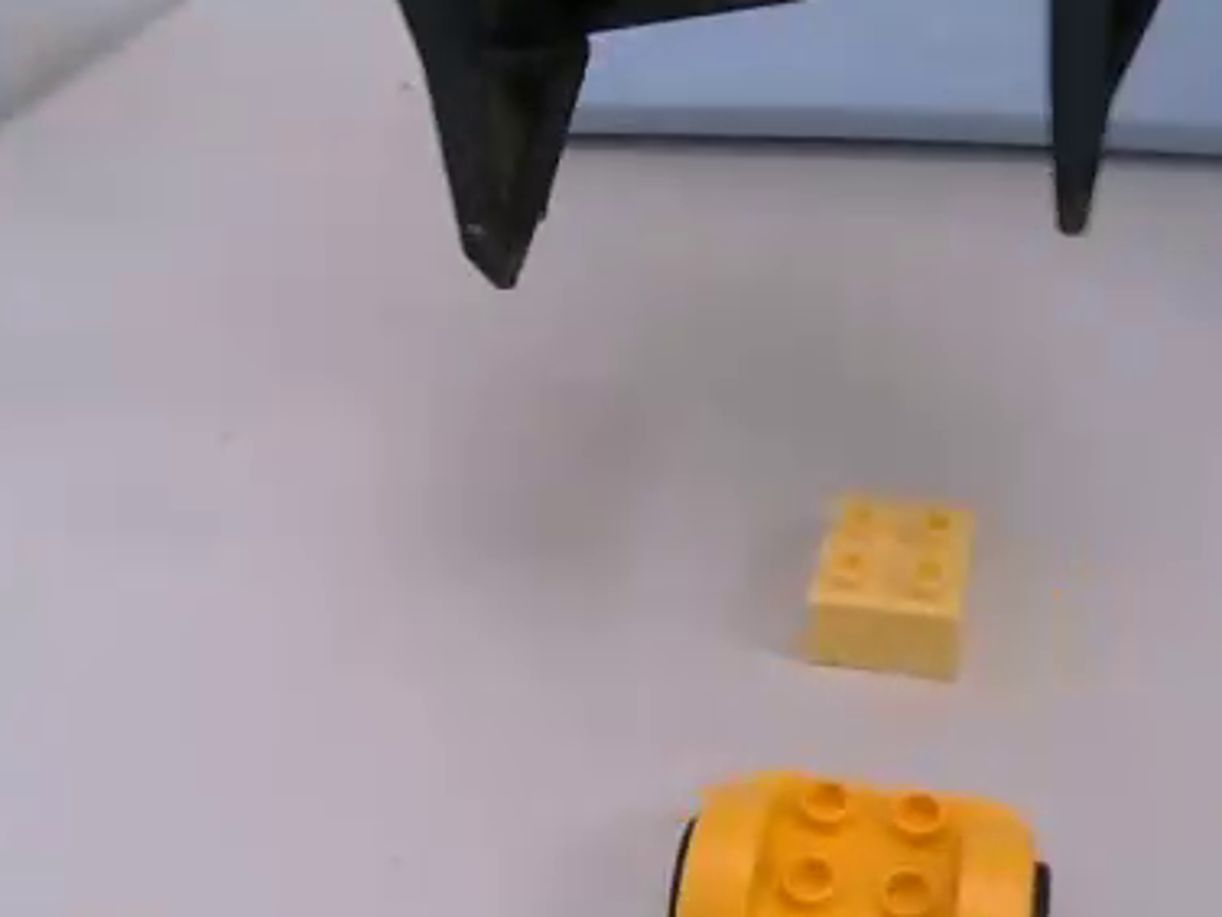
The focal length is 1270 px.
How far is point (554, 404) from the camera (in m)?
0.355
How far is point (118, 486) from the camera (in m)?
0.336
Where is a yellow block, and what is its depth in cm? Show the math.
Location: (895, 560)
Edges: (815, 576), (963, 595)
Size in the image = √((963 - 815)² + (595 - 576)²) = 149 px
Real size ≈ 3.1 cm
Distance = focal length · real size / size in the image = 1270 · 3.1 / 149 = 26.4 cm
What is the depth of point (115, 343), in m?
0.390
